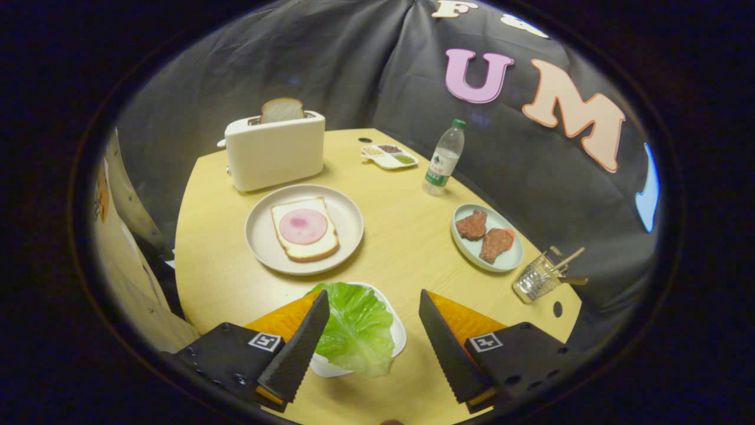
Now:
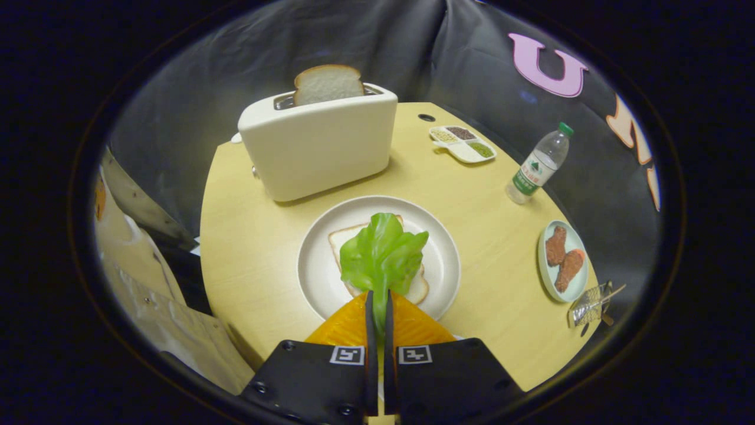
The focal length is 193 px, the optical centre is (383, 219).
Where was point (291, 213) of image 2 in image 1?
[248, 200]
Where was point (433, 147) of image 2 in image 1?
[362, 160]
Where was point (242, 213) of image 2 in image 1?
[216, 200]
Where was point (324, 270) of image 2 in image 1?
[265, 228]
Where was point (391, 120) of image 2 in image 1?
[321, 135]
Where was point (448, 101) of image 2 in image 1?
[388, 125]
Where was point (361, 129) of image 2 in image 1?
[298, 140]
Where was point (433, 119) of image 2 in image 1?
[370, 141]
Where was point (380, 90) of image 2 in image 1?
[315, 114]
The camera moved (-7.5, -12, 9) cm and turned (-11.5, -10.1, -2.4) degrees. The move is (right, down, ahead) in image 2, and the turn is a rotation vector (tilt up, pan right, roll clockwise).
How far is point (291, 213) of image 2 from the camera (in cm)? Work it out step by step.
In image 1: (248, 200)
Lens distortion: too large to triangulate
Estimated depth ≈ 27.9 cm
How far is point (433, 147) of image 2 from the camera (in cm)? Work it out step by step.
In image 1: (362, 160)
Lens distortion: too large to triangulate
Estimated depth ≈ 41.6 cm
